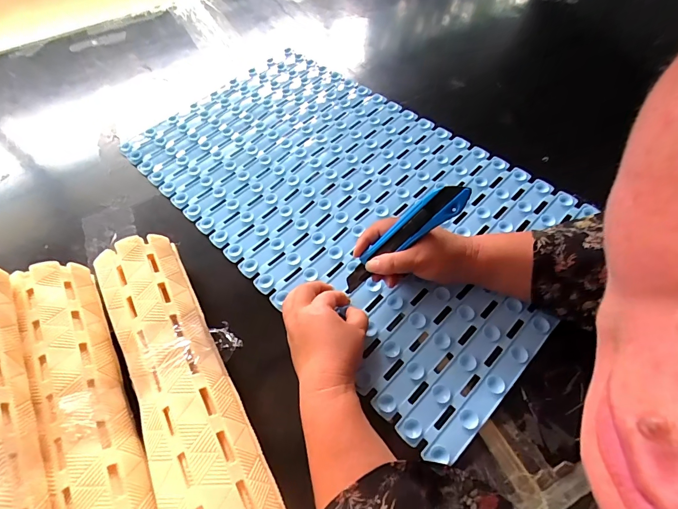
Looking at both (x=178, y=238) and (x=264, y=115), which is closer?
(x=178, y=238)

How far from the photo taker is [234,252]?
1.778 ft

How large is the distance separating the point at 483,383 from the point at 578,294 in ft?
0.468

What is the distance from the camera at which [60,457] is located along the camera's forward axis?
0.335 metres

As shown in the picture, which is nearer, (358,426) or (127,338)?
(358,426)

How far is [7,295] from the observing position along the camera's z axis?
0.401 metres

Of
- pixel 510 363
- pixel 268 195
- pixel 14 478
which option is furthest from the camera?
pixel 268 195

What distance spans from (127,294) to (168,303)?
1.99 inches

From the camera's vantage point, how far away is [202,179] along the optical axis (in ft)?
2.104

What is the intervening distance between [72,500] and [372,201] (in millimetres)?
492

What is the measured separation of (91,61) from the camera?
2.925 ft

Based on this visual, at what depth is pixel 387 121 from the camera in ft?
2.448

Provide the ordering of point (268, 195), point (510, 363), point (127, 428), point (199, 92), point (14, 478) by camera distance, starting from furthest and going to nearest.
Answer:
point (199, 92) → point (268, 195) → point (510, 363) → point (127, 428) → point (14, 478)

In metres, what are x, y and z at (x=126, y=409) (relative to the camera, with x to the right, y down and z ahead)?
(-0.226, 0.165, 0.387)

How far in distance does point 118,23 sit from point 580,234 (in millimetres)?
1306

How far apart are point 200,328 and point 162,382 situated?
0.241 feet

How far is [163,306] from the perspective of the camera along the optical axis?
40.7 cm

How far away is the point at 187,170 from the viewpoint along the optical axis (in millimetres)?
655

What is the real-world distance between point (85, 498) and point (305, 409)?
7.94 inches

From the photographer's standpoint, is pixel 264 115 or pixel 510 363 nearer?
pixel 510 363

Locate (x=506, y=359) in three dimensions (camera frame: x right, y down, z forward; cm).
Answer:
(19.4, 12.2, 42.4)

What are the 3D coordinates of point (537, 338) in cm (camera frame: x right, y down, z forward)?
(23.5, 9.9, 43.3)

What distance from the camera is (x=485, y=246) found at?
0.429 metres
